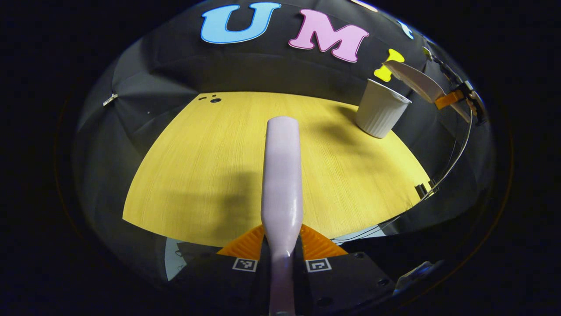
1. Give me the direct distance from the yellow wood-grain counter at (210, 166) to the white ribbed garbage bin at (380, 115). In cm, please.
64.4 centimetres
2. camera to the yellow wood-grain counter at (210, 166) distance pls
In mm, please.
314 millimetres
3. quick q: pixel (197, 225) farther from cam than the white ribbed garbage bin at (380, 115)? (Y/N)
N
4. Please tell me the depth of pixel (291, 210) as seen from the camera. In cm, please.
10.3 centimetres
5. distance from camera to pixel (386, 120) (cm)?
44.7 centimetres
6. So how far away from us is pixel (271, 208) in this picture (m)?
0.104 metres
